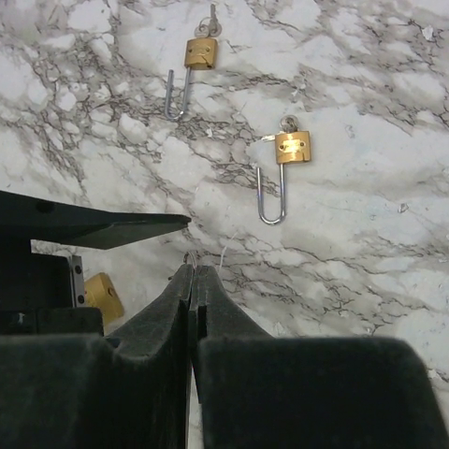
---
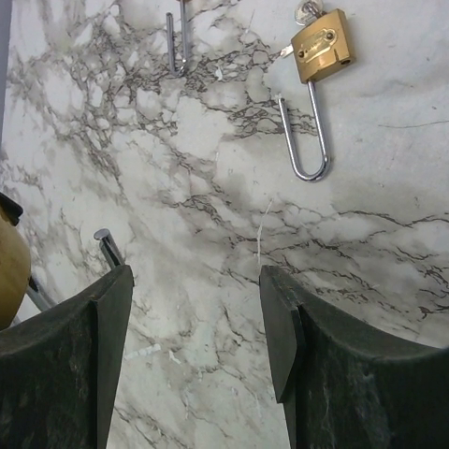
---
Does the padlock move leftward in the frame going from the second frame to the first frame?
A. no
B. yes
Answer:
B
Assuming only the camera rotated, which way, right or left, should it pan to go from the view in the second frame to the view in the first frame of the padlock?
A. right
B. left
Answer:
A
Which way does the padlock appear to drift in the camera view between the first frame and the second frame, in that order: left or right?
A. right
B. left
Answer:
A
